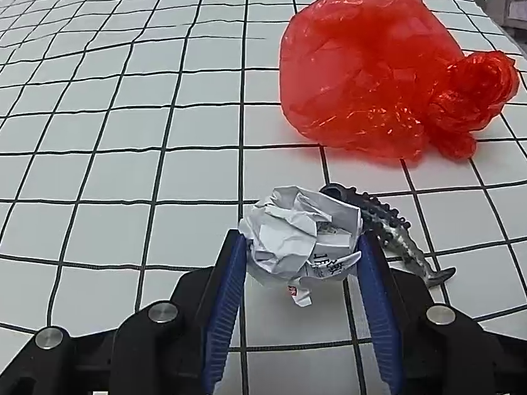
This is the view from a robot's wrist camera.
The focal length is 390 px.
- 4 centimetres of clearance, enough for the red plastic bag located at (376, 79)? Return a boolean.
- False
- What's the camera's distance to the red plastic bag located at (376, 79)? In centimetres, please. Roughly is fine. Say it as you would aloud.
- Twenty centimetres.
